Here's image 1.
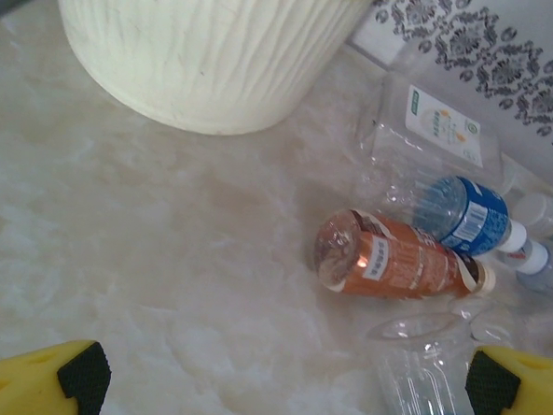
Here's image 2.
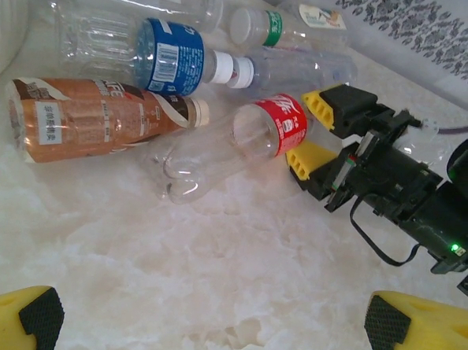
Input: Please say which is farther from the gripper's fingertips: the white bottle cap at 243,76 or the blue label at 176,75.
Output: The white bottle cap.
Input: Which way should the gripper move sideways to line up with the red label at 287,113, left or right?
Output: Right.
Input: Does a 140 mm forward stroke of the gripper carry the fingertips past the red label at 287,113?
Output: Nope.
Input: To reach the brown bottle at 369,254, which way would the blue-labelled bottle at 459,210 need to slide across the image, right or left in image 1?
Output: Left.
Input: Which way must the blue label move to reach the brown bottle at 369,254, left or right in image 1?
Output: Left.
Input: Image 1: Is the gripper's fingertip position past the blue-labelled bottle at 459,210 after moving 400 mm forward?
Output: Yep.
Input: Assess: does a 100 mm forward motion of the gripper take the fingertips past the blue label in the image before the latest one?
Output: Nope.
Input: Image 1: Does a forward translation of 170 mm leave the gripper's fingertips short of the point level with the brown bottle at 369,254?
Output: Nope.
